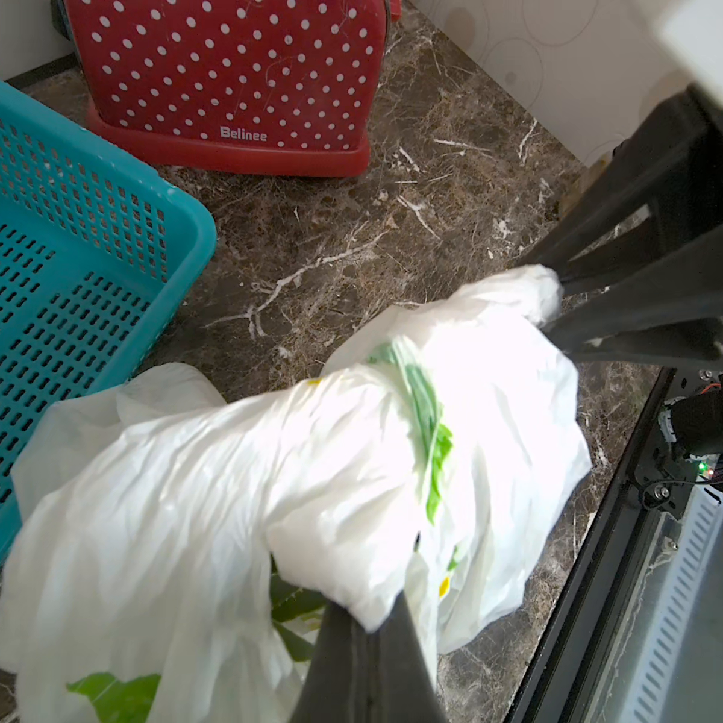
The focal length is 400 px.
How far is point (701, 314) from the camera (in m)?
0.12
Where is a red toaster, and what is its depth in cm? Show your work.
Location: (238, 86)
Opposite edges: (90, 88), (375, 88)
Apparent size = 375 - 90 = 285 px
Actual size ~ 24.3 cm
Distance from the camera = focal length * actual size / apparent size = 400 * 24.3 / 285 = 34.1 cm
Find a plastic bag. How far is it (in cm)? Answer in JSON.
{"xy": [431, 445], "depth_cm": 9.4}
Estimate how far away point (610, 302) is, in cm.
12.9
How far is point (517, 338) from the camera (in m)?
0.12
